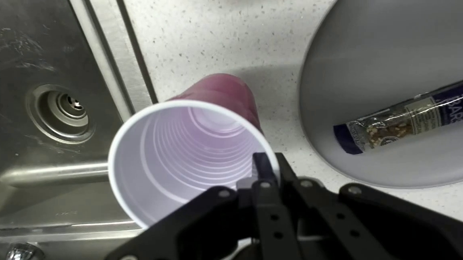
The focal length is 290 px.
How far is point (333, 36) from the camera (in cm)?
25.6
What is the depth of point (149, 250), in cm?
8.8
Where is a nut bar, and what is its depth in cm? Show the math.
Position in the image: (439, 107)
Edge pixels: (401, 102), (412, 135)
Apparent size = √((412 - 401)² + (135 - 102)²) = 35 px
Actual size ≈ 3.4 cm
Depth = focal length × actual size / apparent size = 290 × 3.4 / 35 = 28.2 cm
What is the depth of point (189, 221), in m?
0.10
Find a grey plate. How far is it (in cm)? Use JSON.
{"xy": [388, 52], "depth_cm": 26.3}
